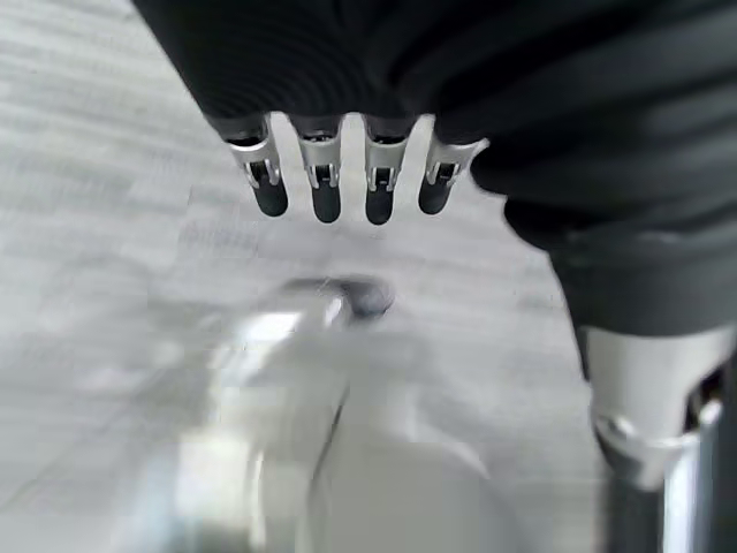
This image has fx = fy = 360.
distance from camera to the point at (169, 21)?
2.5 in
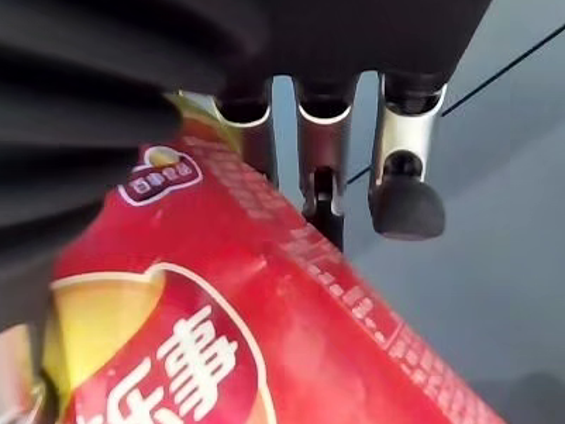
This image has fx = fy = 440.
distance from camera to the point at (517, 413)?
10.3 in
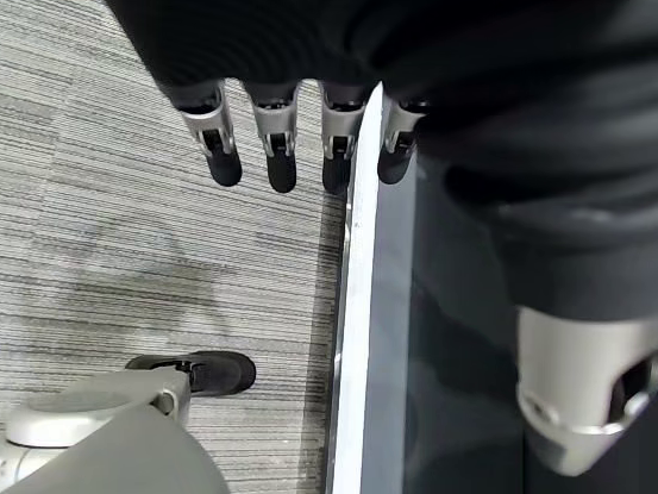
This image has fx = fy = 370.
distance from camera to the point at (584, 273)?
2.7 in
